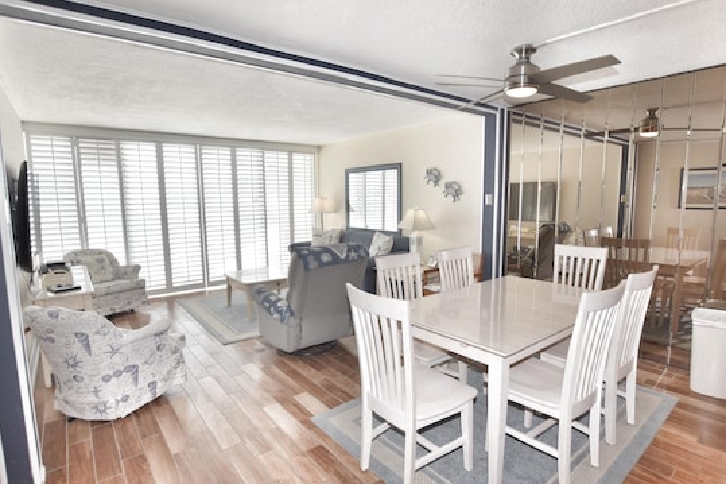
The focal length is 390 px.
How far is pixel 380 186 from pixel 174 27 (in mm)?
4156

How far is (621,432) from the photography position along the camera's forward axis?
2423mm

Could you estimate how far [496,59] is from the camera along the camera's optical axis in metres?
2.96

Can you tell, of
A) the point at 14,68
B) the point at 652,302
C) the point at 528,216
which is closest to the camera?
the point at 14,68

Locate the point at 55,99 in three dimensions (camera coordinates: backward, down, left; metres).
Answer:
(-3.79, -1.40, 3.01)

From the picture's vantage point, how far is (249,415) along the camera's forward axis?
2622mm

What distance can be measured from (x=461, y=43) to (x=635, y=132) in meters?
2.01

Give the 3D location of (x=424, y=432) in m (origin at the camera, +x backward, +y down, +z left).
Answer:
(-2.45, 1.19, -0.39)

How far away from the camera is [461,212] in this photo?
4992 mm

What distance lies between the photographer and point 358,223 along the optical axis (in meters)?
6.67

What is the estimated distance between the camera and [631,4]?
6.96 ft

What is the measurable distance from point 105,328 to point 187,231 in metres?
3.84

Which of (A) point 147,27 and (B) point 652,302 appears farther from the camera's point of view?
(B) point 652,302

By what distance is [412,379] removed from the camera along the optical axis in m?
1.72

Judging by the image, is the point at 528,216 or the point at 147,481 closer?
the point at 147,481

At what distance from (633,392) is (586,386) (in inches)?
34.4

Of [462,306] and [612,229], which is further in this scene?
[612,229]

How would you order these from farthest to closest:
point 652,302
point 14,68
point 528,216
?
point 528,216 → point 652,302 → point 14,68

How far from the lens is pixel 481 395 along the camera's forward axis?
2.86 metres

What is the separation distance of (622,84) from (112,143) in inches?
239

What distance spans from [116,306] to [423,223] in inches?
155

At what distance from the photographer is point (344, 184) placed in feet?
22.6

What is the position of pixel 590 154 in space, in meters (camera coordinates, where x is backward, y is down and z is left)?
(-3.80, -0.85, -2.21)
